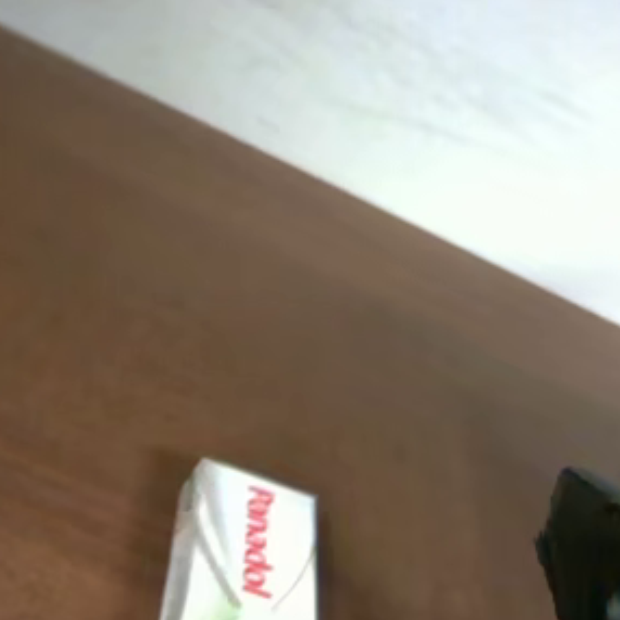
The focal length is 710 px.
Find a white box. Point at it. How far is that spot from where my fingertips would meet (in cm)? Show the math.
Where the fingertips would meet: at (205, 510), depth ≈ 9.5 cm
White box: at (241, 571), depth ≈ 25.1 cm
Forward = object depth − fingertip depth = 25.1 − 9.5 = 15.6 cm
Right of the fingertips ≈ 1.1 cm
Down from the fingertips ≈ 7.7 cm
Distance = √(forward² + right² + down²) = √(15.6² + 1.1² + 7.7²) = 17.4 cm
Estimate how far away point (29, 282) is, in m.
0.372
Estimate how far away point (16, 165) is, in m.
0.456
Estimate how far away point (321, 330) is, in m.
0.441
